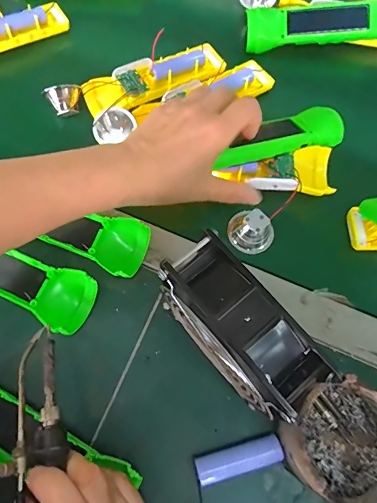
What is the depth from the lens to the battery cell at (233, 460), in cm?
29.4
